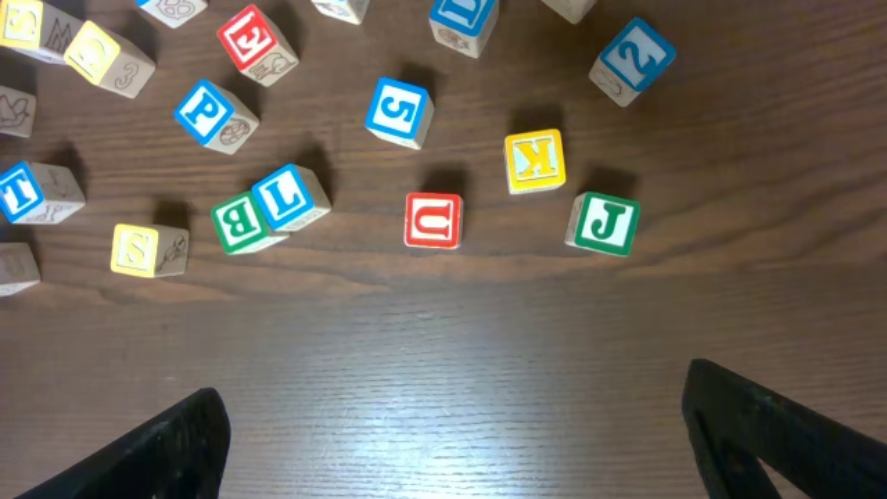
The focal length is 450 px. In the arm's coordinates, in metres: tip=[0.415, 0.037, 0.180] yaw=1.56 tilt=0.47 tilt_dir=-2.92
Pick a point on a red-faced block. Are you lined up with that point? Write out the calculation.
Red-faced block: pixel (433, 223)
Going straight down, the gripper lands at: (474, 310)
Error right in the picture ~ -0.023 m
Error up in the picture ~ 0.052 m
Picture right, in the arm's axes = (cos(yaw), sin(yaw)) = (cos(1.56), sin(1.56)) = (0.011, 1.000)
Picture up, in the arm's axes = (-sin(yaw), cos(yaw)) = (-1.000, 0.011)
Move = error right * picture right + error up * picture up = -0.023 * (0.011, 1.000) + 0.052 * (-1.000, 0.011) = (-0.052, -0.022) m
Goal = tip + move = (0.415, 0.037) + (-0.052, -0.022) = (0.363, 0.015) m
Distance to move = sqrt((-0.052)**2 + (-0.022)**2) = 0.056 m
Lined up (within 0.02 m)? 0.056 >= 0.02, so no
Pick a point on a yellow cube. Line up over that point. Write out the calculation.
Yellow cube: pixel (534, 150)
Going straight down, the gripper lands at: (474, 310)
Error right in the picture ~ 0.033 m
Error up in the picture ~ 0.092 m
Picture right, in the arm's axes = (cos(yaw), sin(yaw)) = (cos(1.56), sin(1.56)) = (0.011, 1.000)
Picture up, in the arm's axes = (-sin(yaw), cos(yaw)) = (-1.000, 0.011)
Move = error right * picture right + error up * picture up = 0.033 * (0.011, 1.000) + 0.092 * (-1.000, 0.011) = (-0.092, 0.034) m
Goal = tip + move = (0.415, 0.037) + (-0.092, 0.034) = (0.323, 0.071) m
Distance to move = sqrt((-0.092)**2 + 0.034**2) = 0.098 m
Already lined up (within 0.02 m)? 0.098 >= 0.02, so no
